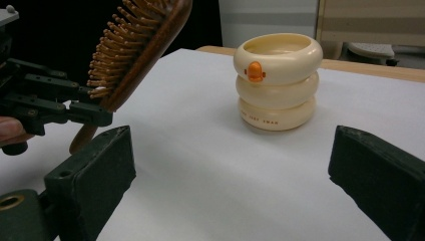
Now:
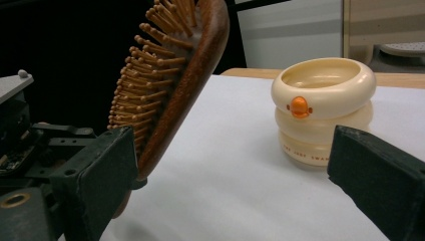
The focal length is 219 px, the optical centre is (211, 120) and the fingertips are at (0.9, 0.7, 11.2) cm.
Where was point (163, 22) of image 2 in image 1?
out of view
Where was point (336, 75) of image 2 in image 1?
[292, 49]
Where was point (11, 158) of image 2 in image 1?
out of view
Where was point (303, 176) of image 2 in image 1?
[255, 138]
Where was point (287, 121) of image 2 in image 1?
[245, 87]
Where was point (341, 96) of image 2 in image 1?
[291, 64]
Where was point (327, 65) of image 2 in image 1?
[286, 41]
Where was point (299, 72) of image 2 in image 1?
[262, 45]
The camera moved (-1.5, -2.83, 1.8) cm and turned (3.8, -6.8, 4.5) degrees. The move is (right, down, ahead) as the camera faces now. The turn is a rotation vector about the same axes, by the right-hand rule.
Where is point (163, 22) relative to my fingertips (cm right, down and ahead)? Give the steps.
Match in image 1: out of view, so can't triangulate
Depth by eye ≈ 12.6 cm
Right of the camera = (x - centre x) × depth / focal length = (163 - 211) × 12.6 / 219 = -2.8 cm
Down from the camera = (y - centre y) × depth / focal length = (22 - 120) × 12.6 / 219 = -5.6 cm
From the fingertips = (right, down, depth) - fingertips = (-2.8, -5.6, 12.6) - (0.9, 0.7, 11.2) = (-3.7, -6.3, 1.4) cm
Would the fingertips close on that exact spot? no
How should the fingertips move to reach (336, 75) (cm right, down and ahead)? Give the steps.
Match in image 1: (292, 49)
Lens distortion: small
Corrected for the turn = (292, 49) rotated by (-3.8, 6.8, -4.5) degrees = (315, 54)
Parallax in x = 315 - 336 = -21 px
Pixels from centre = 315 - 211 = 104 px
Depth = (focal length × move right - pixels from centre × move ahead) / parallax = (219 × (-1.5) - 104 × 1.8) / (-21) = (-328.5 - 187.2) / (-21) = -515.7 / (-21) = 24.6 cm
Right of the camera = (x - centre x) × depth / focal length = (336 - 211) × 24.6 / 219 = 14.0 cm
Down from the camera = (y - centre y) × depth / focal length = (75 - 120) × 24.6 / 219 = -5.1 cm
From the fingertips = (right, down, depth) - fingertips = (14.0, -5.1, 24.6) - (0.9, 0.7, 11.2) = (13.1, -5.8, 13.4) cm
Would the fingertips close on that exact spot? no
